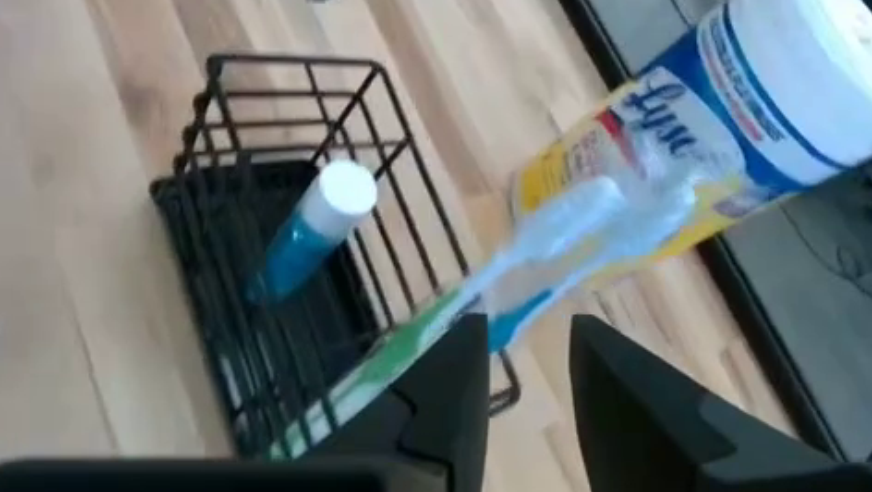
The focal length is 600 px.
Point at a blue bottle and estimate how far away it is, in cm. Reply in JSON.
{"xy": [335, 206], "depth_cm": 21.1}
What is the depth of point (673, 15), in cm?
288.0
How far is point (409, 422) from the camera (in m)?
0.067
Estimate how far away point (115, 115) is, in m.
0.287
